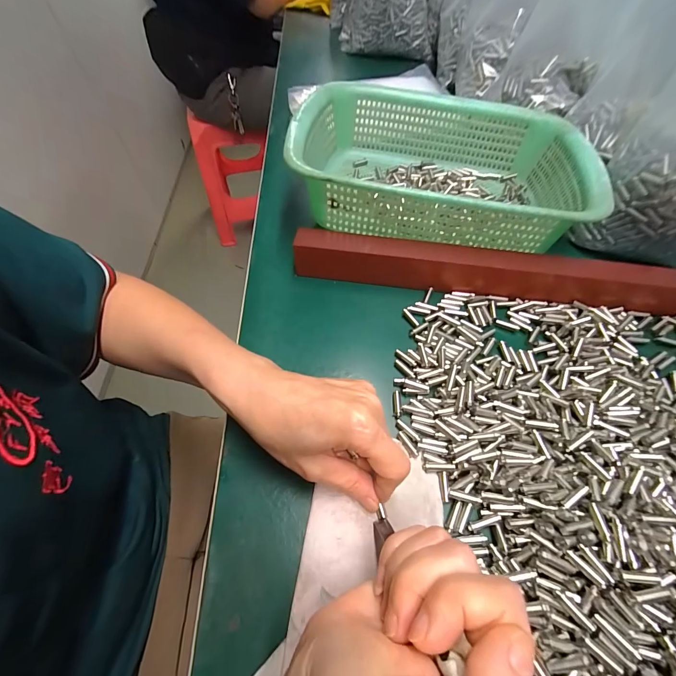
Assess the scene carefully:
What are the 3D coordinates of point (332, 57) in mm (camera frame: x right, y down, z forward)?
(-9, -565, 705)

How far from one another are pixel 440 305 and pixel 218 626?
282 millimetres

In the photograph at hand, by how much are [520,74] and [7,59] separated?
1.502m

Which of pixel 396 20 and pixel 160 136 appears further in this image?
pixel 160 136

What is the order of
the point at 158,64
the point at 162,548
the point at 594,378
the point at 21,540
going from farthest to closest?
the point at 158,64, the point at 162,548, the point at 594,378, the point at 21,540

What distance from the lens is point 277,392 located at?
0.637 ft

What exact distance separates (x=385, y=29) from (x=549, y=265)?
2.024ft

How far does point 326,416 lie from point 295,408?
1.9cm

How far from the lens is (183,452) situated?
15.85 inches

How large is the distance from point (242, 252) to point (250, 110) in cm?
60.7

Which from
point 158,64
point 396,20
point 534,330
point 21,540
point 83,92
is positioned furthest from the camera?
point 83,92

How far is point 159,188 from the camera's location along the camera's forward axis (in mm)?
1442

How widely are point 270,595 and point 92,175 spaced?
5.605 feet

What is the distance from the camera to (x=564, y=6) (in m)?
0.384

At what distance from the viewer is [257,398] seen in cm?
19.3

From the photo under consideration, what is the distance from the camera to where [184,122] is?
4.004ft

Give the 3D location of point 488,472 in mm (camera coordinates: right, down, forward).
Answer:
(100, 90, 210)

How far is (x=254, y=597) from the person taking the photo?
181 millimetres

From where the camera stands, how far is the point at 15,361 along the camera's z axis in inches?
7.58

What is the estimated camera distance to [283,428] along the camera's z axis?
0.183m

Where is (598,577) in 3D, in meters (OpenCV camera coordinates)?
(0.139, 0.129, 0.164)

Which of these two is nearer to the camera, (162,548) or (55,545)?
(55,545)

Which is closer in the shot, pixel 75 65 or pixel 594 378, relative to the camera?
pixel 594 378
